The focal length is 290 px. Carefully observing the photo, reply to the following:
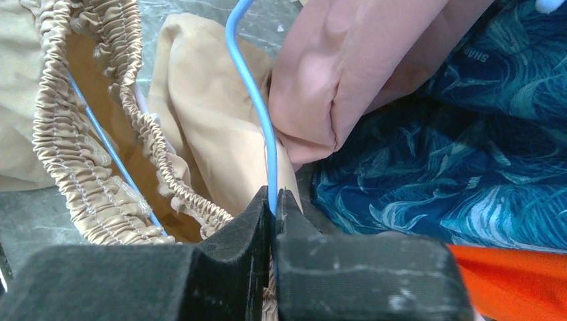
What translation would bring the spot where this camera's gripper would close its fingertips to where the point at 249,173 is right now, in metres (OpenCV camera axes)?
(-0.038, -0.003, 0.174)

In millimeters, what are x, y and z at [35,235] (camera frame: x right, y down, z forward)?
(-279, 84, 316)

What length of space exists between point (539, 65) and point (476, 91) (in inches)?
1.66

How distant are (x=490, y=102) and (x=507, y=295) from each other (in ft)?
0.50

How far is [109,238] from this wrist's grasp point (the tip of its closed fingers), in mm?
88

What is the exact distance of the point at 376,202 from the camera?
10.32 inches

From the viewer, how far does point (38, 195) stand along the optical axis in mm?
327

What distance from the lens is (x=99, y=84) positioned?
0.18 m

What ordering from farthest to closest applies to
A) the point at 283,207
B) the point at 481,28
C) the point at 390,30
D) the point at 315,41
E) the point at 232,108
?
the point at 232,108, the point at 315,41, the point at 481,28, the point at 390,30, the point at 283,207

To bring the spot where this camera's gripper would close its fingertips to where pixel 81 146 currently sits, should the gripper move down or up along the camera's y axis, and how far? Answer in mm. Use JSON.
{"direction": "up", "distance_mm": 26}

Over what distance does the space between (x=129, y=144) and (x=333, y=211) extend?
9.37 inches

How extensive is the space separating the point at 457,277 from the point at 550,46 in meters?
0.24

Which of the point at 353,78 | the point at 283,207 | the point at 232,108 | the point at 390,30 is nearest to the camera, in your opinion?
the point at 283,207

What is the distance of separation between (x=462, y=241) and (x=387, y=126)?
0.24 meters

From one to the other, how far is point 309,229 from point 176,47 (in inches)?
13.99

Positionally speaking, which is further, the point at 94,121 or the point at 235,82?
the point at 235,82

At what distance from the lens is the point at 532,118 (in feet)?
0.61

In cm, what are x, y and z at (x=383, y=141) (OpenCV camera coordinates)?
(13.3, -2.5, 40.7)

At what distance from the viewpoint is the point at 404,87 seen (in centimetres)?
30.5

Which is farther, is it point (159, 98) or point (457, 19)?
point (159, 98)

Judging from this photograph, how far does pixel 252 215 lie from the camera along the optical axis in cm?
10.2

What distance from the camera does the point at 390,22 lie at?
132 mm

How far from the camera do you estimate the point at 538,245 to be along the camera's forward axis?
151 mm

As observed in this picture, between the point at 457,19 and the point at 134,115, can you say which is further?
the point at 457,19

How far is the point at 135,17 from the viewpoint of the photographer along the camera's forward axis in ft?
0.57

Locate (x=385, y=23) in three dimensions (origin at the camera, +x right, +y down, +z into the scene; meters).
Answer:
(0.045, -0.062, 0.133)

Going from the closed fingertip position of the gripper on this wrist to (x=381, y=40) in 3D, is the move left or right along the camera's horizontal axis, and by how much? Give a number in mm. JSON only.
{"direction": "right", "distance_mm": 50}
